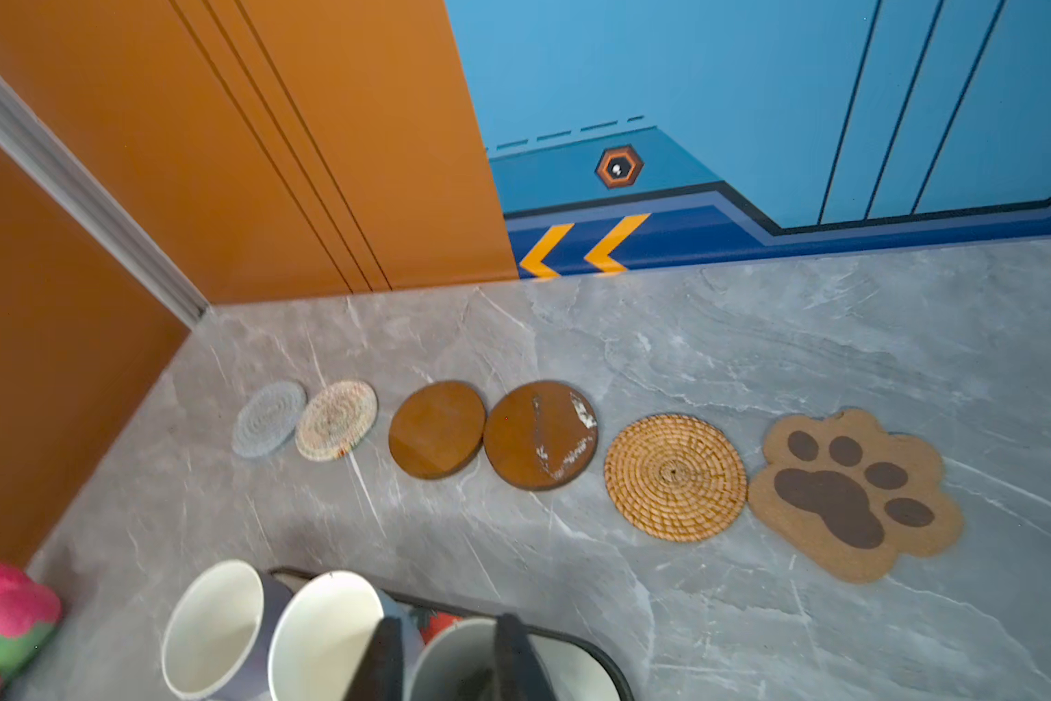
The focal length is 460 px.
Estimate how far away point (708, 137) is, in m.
0.437
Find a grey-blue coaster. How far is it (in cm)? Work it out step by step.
Pixel: (269, 415)
Opposite edges: (248, 458), (287, 381)
Size in the image = sqrt((287 - 248)**2 + (458 - 381)**2) = 86 px
True size ~ 10.5 cm
Depth = focal length * true size / size in the image = 460 * 10.5 / 86 = 56.2 cm
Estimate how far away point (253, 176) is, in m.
0.610
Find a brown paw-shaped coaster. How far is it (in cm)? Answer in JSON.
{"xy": [844, 493], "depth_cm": 33.3}
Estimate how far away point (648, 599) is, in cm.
34.1
